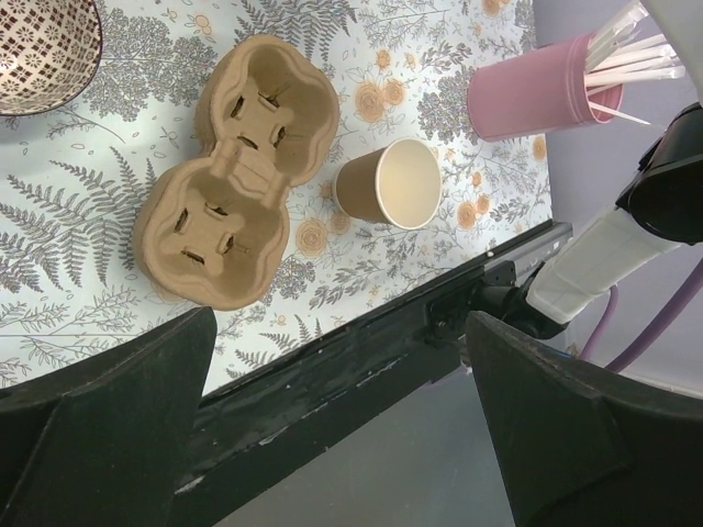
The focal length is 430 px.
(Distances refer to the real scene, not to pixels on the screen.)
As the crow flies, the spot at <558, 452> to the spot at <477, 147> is 58.6 cm.
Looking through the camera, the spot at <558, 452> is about 8.6 cm away.
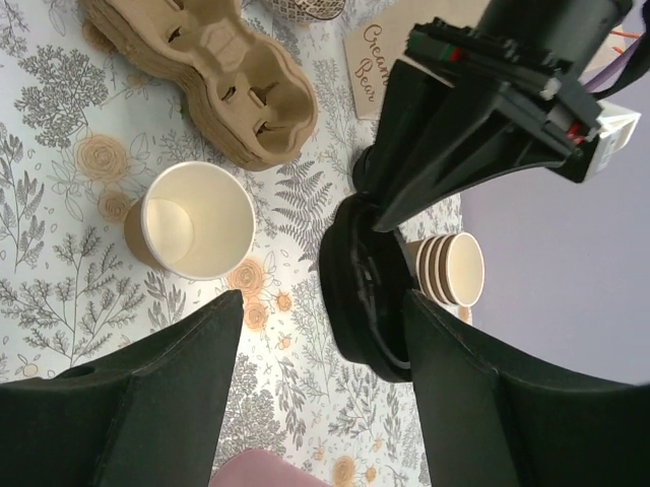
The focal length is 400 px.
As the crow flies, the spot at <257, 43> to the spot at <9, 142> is 21.2 cm.
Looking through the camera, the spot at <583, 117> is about 19.4 cm away.
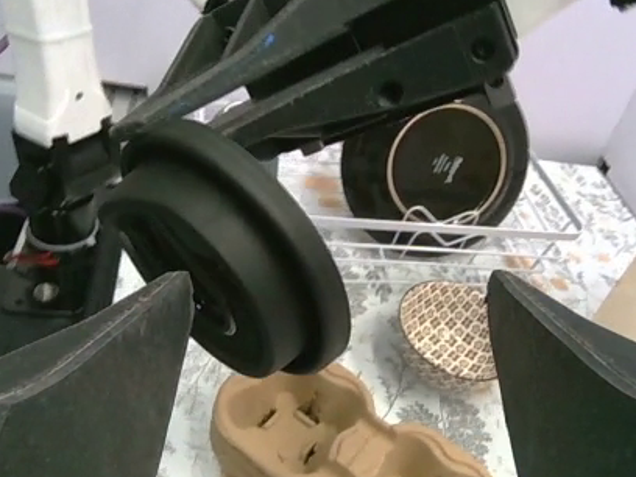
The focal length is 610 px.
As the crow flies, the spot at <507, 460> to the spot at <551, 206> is 43.2 cm.
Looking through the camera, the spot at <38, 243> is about 59.2 cm away.
